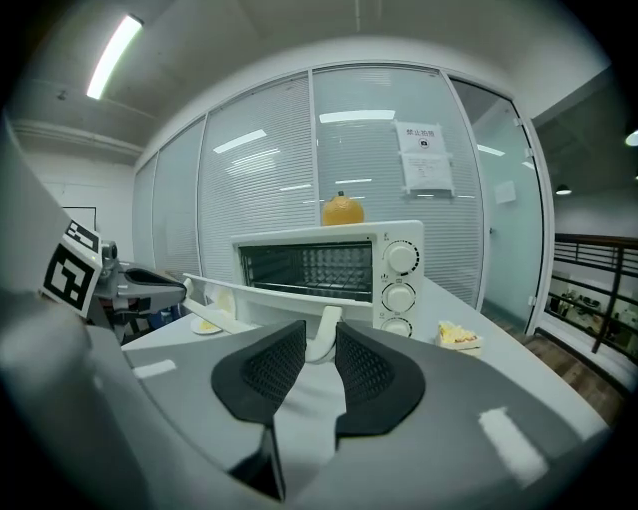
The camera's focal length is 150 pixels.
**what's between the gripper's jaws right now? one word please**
handle

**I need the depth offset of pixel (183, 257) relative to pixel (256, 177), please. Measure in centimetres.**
Measured from the camera, pixel (183, 257) sits behind pixel (256, 177) by 25.7 centimeters.

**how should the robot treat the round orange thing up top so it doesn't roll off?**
grip it gently from both sides

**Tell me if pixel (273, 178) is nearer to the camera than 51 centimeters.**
no

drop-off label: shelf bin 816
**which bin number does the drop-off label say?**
the label says bin 816.

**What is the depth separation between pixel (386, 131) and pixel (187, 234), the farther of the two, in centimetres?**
The depth of pixel (187, 234) exceeds that of pixel (386, 131) by 41.4 centimeters.

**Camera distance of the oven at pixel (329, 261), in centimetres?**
Measured from the camera, the oven at pixel (329, 261) is 50.9 centimeters away.

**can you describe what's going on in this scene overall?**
a gripper with black textured fingers is reaching toward a white toaster oven on a white table, with a round orange object sitting on top of it. there's some yellowish food on the table to the right, and another robot arm with black and white square markers on the left. behind it all are glass partitions with blinds and a paper notice taped up.

